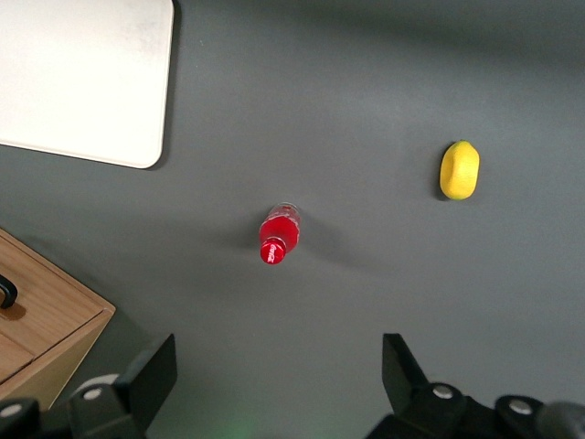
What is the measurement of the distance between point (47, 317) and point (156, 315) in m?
0.165

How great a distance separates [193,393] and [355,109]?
582 mm

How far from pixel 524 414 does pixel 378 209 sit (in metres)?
0.492

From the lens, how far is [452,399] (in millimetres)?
92

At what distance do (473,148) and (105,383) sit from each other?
52.7cm

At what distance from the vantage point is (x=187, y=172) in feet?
1.862

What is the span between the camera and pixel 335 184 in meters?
0.561

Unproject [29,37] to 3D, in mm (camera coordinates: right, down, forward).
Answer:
(-408, -280, 534)

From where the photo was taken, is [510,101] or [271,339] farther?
[271,339]

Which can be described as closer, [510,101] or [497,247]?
[510,101]

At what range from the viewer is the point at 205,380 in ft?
2.124

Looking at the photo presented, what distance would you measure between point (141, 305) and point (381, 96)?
53.4cm

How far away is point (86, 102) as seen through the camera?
0.550 m

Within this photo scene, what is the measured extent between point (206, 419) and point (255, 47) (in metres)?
0.663

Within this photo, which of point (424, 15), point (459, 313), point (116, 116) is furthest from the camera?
point (459, 313)

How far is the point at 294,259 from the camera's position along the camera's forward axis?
1.937 ft

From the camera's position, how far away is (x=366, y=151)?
549mm

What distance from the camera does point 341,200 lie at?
22.31 inches

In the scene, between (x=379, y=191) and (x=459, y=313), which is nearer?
(x=379, y=191)

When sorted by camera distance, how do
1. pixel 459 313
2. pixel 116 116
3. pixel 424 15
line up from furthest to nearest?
pixel 459 313, pixel 116 116, pixel 424 15

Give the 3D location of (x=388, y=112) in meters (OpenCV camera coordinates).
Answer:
(0.140, -0.163, 0.535)

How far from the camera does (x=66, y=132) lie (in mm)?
561

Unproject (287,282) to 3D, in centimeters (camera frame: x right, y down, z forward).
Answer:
(-1.6, 10.6, 60.0)
